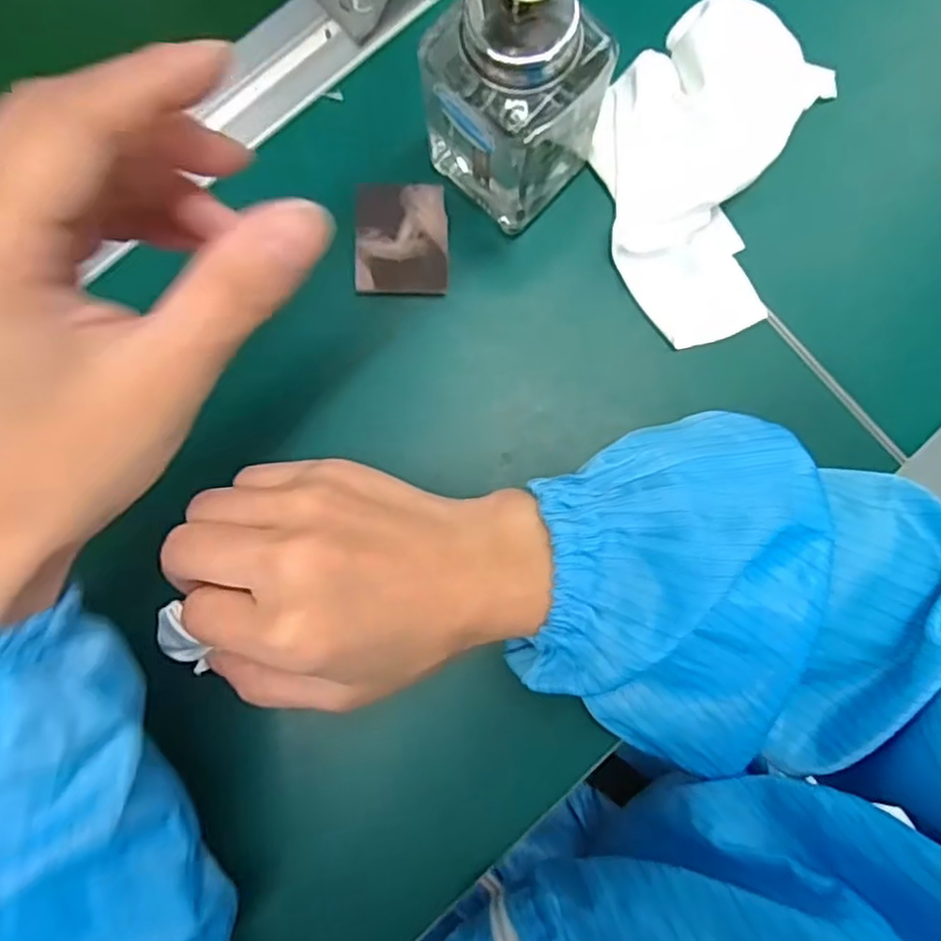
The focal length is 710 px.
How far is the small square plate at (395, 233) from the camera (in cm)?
30.5
